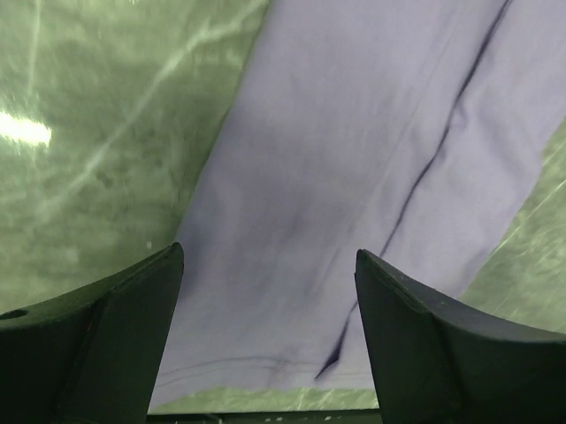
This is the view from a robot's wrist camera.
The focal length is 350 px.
Query: How far does the camera sit from the surface at x=299, y=39?
Result: Approx. 0.164 meters
Query: Kindly provide the distance between the surface at x=240, y=138 and the surface at x=19, y=277.
Result: Approx. 0.121 meters
Query: Tell me the distance from the viewpoint to the surface at x=19, y=277.
Result: Approx. 0.157 meters
Query: How much distance separates the camera from the surface at x=240, y=138?
Result: Approx. 0.172 meters
Query: depth of the surface at x=294, y=277
Result: Approx. 0.222 meters
Query: Determine the distance from the surface at x=120, y=296 to the surface at x=299, y=39.
Result: Approx. 0.137 meters
Query: Estimate the extra distance from the camera to the surface at x=153, y=49 compared with the surface at x=120, y=296.
Result: Approx. 0.048 meters
